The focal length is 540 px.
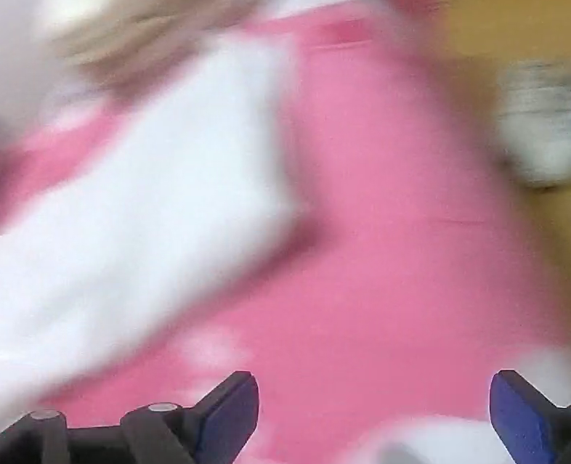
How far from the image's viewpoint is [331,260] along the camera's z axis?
259 millimetres

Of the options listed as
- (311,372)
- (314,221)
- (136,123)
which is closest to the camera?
(311,372)

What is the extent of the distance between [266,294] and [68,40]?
44.2 cm

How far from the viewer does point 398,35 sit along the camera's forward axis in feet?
1.518

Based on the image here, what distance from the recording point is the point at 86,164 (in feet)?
1.885

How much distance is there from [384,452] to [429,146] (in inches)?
7.06

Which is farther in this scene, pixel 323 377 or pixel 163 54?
pixel 163 54

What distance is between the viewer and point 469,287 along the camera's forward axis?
0.225 meters

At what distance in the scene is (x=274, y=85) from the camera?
1.246 feet

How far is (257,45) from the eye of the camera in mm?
437

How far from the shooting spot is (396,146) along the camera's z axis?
298 mm

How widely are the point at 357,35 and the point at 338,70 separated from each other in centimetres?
6.5

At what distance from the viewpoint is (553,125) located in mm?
781

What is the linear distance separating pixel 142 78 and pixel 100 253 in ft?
0.943

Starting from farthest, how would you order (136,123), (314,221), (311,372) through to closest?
1. (136,123)
2. (314,221)
3. (311,372)

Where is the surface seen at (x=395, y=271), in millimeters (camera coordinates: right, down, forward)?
(49, 17, 238)

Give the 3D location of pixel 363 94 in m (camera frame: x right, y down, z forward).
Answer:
(0.049, -0.090, 0.344)

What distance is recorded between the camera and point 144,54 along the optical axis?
573mm

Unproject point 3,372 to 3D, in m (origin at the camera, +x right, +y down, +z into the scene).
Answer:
(-0.244, 0.113, 0.406)

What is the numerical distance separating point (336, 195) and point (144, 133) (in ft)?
0.846

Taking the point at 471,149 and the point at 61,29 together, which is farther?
the point at 61,29

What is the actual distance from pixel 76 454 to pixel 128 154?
0.424 meters

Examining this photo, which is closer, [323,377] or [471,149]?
[323,377]
